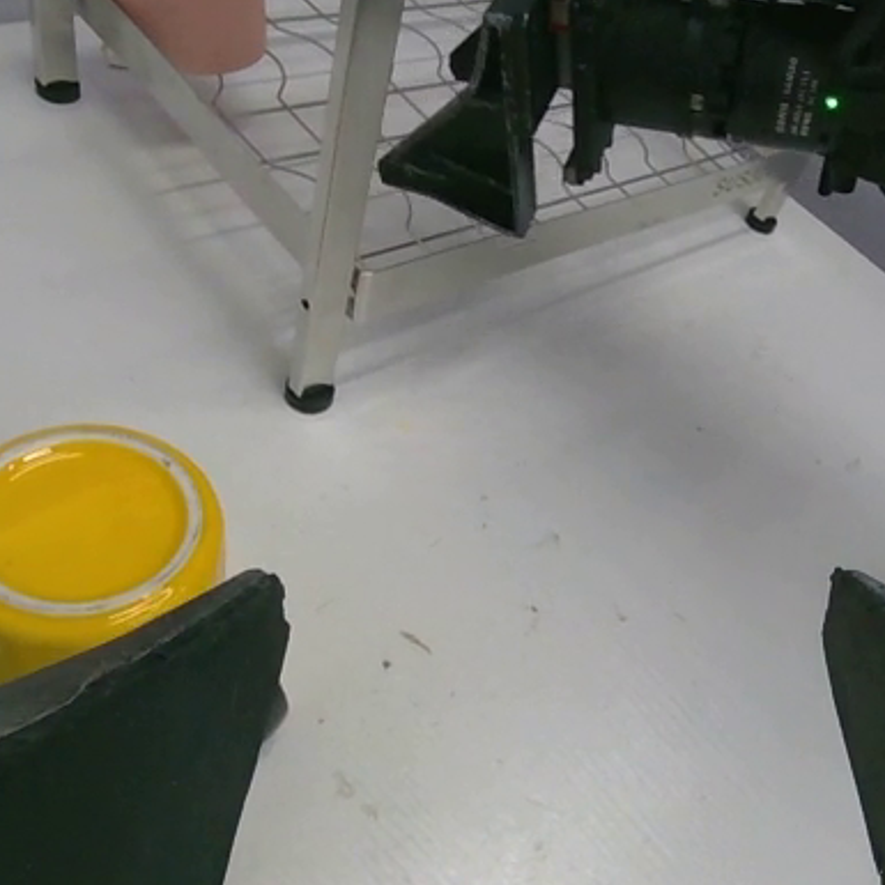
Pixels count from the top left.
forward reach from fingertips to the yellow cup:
8.2 cm
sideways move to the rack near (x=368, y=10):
6.6 cm to the left
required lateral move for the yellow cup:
left
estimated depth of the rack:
29.9 cm
